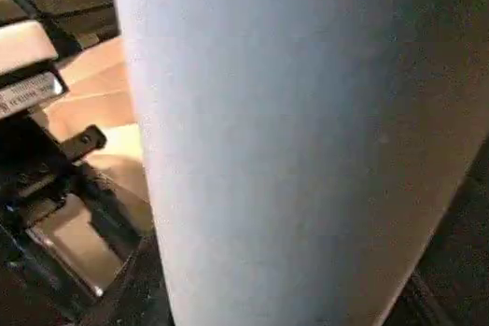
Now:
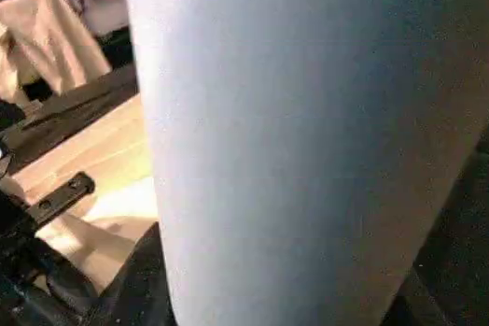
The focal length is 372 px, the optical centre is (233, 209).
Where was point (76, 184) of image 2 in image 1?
[87, 137]
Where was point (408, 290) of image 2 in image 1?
on the gripper
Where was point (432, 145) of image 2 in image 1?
on the gripper
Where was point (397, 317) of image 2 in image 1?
on the gripper
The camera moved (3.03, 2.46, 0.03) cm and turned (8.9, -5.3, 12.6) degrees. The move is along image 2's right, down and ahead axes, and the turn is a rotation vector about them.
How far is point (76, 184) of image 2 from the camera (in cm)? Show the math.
In image 1: (87, 137)
Lens distortion: small
With the camera's turn undone = (87, 137) rotated by (-8.9, 5.3, -12.6) degrees = (121, 225)
Shift in x = 121 - 76 = 45 px
Pixels from centre = 121 - 233 = -112 px
Depth = (focal length * move right - pixels from centre * move ahead) / shift = (372 * 3.03 - (-112) * 0.03) / 45 = (1127.16 - (-3.36)) / 45 = 1130.52 / 45 = 25.1 cm
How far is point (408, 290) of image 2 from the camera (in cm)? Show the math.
In image 1: it moves with the camera, so can't triangulate
Estimated depth ≈ 7.8 cm
